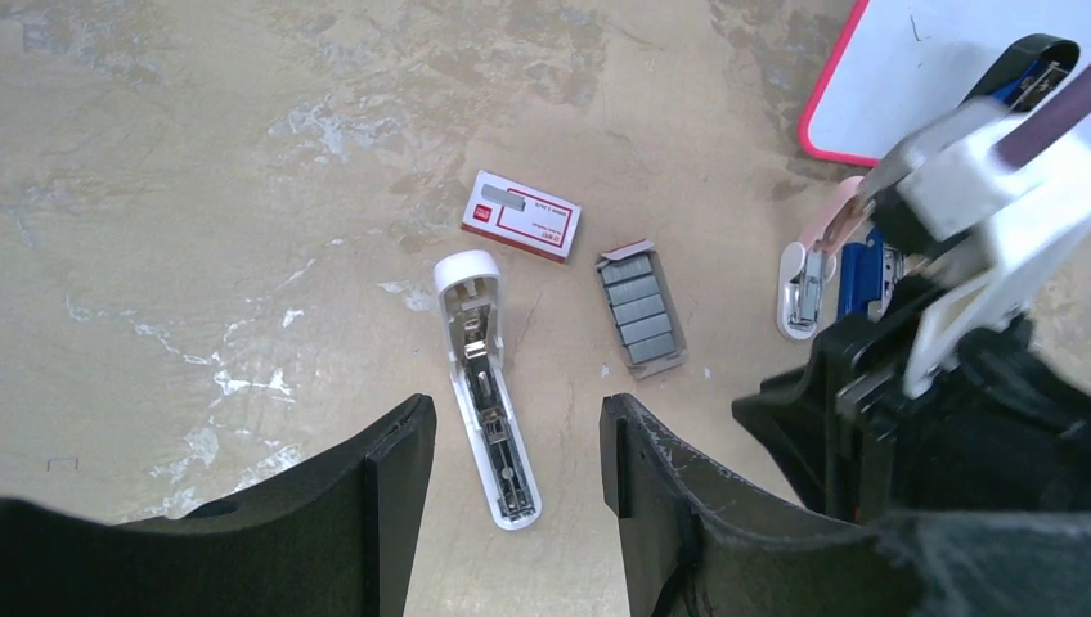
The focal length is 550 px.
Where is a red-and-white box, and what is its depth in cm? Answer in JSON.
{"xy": [516, 215], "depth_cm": 34.2}
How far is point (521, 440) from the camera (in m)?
0.33
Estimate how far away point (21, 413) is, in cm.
28.4
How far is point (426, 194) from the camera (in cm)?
34.8
